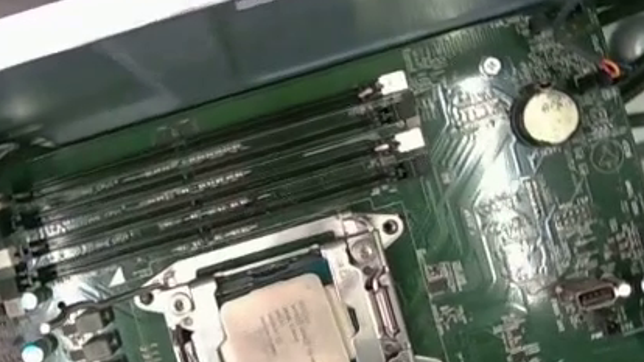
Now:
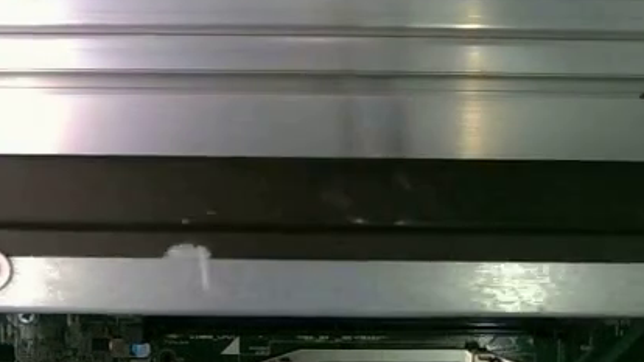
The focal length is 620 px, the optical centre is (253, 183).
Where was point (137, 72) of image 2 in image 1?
out of view
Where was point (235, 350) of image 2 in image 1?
[121, 279]
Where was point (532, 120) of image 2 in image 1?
out of view
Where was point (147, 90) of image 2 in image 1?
out of view
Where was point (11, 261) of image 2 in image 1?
moved
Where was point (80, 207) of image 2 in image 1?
moved
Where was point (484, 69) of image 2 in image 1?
out of view
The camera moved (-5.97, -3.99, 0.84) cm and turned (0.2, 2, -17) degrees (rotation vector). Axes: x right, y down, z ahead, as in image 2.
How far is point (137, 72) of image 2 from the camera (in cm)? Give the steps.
Same point in image 1: out of view, so can't triangulate
Depth by eye: about 24.9 cm
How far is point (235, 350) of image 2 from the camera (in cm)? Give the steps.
Same point in image 1: (121, 279)
Lens distortion: small
Corrected for the turn = (121, 279) rotated by (-0.2, -2, 17) degrees = (76, 236)
Disparity in x = 76 - 235 = -159 px
Pixels from centre = 76 - 253 = -177 px
Depth = (focal length * move right - pixels from centre * move ahead) / disparity = (620 * (-5.97) - (-177) * 0.84) / (-159) = (-3701.4 - (-148.68)) / (-159) = -3552.72 / (-159) = 22.3 cm
